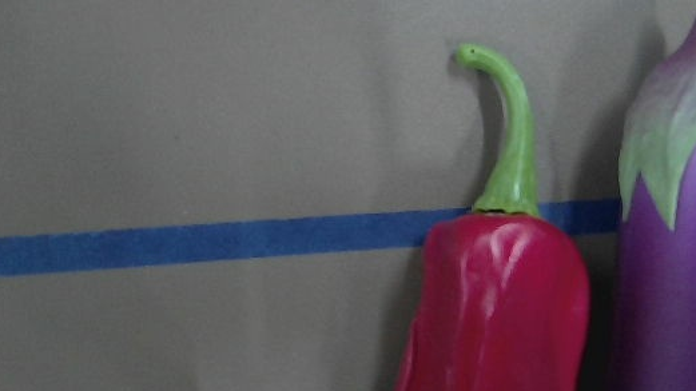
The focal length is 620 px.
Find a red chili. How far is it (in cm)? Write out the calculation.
Pixel: (485, 388)
Edge pixels: (424, 251), (588, 286)
Size in the image = sqrt((588 - 424)^2 + (286 - 251)^2) = 168 px
True size: about 4.1 cm
Depth = focal length * true size / size in the image = 620 * 4.1 / 168 = 15.1 cm
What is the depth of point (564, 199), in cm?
18.1
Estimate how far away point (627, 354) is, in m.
0.156
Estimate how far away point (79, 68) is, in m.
0.163
